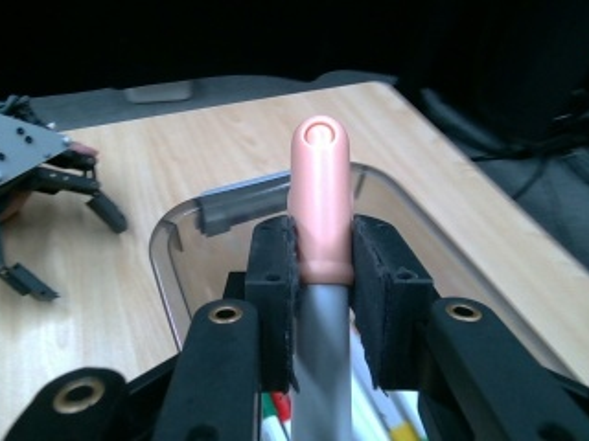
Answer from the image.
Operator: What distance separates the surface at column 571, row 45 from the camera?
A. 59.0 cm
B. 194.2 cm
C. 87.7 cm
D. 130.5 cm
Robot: D
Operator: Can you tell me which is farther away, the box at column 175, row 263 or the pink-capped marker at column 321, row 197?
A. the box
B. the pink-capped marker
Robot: A
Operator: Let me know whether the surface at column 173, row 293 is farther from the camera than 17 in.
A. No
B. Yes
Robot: A
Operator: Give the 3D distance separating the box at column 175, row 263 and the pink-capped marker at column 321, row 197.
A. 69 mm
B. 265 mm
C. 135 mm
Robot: C
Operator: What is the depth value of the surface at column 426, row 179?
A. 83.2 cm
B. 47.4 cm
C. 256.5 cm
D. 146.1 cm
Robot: B
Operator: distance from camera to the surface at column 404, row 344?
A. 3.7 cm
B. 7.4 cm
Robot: B
